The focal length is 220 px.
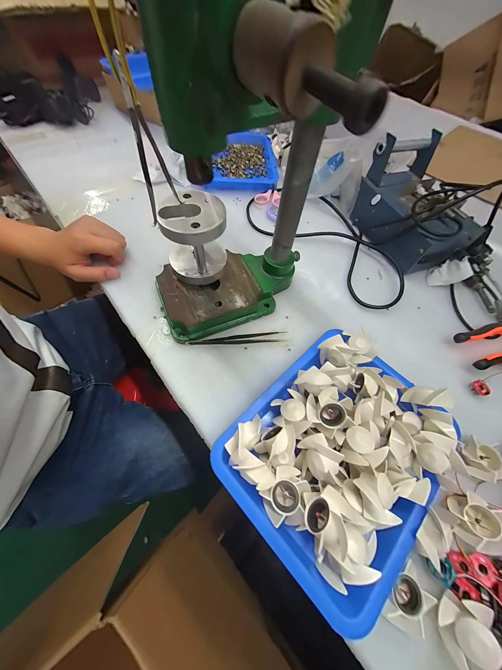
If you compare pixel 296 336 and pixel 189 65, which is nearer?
pixel 189 65

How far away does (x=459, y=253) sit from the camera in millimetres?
360

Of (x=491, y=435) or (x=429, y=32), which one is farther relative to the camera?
(x=429, y=32)

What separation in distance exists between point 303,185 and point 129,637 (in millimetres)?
406

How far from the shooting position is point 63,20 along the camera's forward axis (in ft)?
1.717

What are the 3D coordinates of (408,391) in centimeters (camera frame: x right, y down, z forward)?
(17.2, 6.2, 23.7)

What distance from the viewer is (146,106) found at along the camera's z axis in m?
0.532

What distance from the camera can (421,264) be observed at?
35.0 cm

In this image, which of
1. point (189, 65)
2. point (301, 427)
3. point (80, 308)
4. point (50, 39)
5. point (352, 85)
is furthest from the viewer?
point (50, 39)

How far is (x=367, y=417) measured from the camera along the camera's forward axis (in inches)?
8.33

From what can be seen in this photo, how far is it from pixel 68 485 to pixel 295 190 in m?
0.522

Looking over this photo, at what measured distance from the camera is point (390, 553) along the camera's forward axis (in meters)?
0.186

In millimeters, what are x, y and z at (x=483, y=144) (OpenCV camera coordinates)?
(683, -559, 639)

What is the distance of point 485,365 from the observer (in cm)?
27.3

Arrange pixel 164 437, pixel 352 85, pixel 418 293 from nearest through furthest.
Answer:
pixel 352 85 → pixel 418 293 → pixel 164 437

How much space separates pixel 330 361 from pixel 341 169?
353 millimetres

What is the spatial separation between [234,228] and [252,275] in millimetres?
145

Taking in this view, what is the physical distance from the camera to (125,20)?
28.56 inches

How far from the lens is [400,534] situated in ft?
0.629

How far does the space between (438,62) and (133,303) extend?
2084 mm

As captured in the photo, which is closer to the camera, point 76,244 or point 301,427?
point 301,427

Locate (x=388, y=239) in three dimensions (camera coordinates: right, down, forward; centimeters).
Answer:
(22.8, -15.9, 36.1)

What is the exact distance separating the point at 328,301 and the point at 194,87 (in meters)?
0.272
